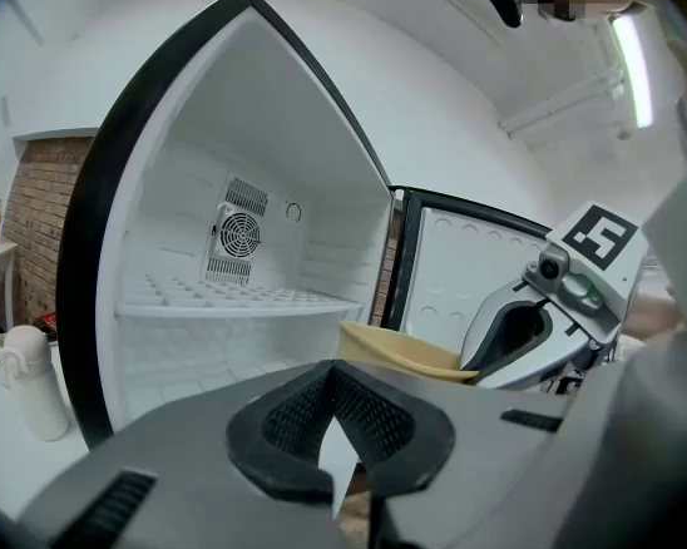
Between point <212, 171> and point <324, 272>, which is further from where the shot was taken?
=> point <324, 272>
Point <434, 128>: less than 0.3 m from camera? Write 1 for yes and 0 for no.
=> 0
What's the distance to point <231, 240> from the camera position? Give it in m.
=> 0.293 m
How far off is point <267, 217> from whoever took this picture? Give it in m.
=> 0.357 m
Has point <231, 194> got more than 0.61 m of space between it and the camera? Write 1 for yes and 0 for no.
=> 0
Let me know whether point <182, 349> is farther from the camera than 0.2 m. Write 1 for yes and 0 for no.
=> 1
